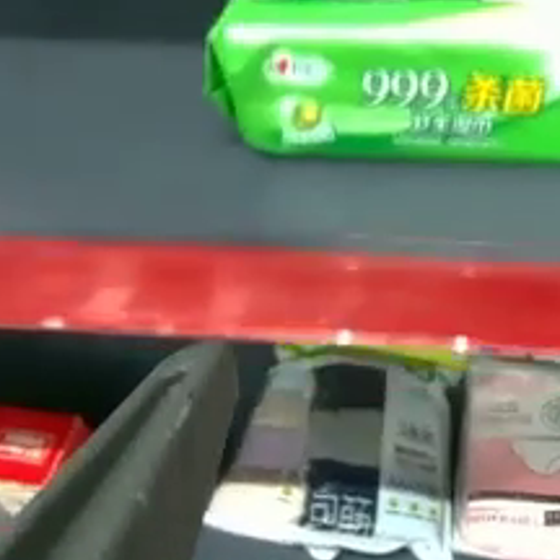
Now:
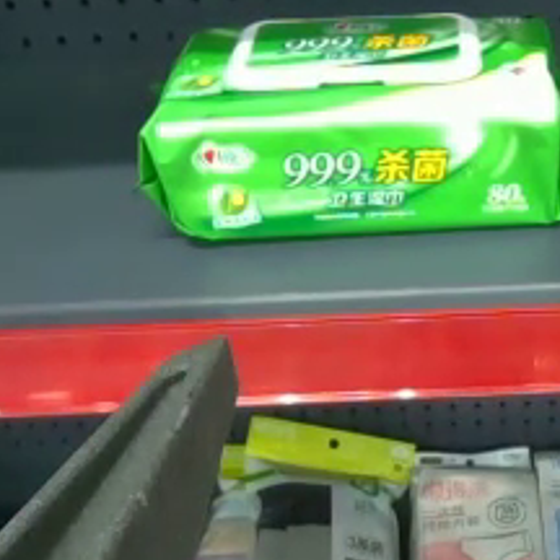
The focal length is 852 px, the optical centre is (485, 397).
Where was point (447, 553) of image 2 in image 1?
[497, 450]
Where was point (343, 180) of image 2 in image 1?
[427, 104]
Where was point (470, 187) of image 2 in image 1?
out of view
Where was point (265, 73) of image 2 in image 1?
out of view
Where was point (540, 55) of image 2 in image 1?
out of view
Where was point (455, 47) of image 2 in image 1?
out of view
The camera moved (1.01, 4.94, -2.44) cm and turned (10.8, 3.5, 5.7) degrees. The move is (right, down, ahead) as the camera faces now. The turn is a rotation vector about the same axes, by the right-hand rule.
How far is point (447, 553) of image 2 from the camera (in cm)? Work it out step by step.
In image 1: (497, 450)
Lens distortion: small
With the camera's turn undone = (497, 450) rotated by (-10.8, -3.5, -5.7) degrees = (458, 616)
Parallax in y = 616 - 553 = 63 px
Pixels from centre = 616 - 397 = 219 px
Depth = (focal length * move down - pixels from centre * move ahead) / parallax = (852 * 4.94 - 219 * (-2.44)) / 63 = (4208.88 - (-534.36)) / 63 = 4743.24 / 63 = 75.3 cm
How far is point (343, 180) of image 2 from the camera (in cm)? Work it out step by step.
In image 1: (427, 104)
Lens distortion: small
With the camera's turn undone = (427, 104) rotated by (-10.8, -3.5, -5.7) degrees = (358, 282)
Parallax in y = 282 - 180 = 102 px
Pixels from centre = 282 - 397 = -115 px
Depth = (focal length * move down - pixels from centre * move ahead) / parallax = (852 * 4.94 - (-115) * (-2.44)) / 102 = (4208.88 - 280.6) / 102 = 3928.28 / 102 = 38.5 cm
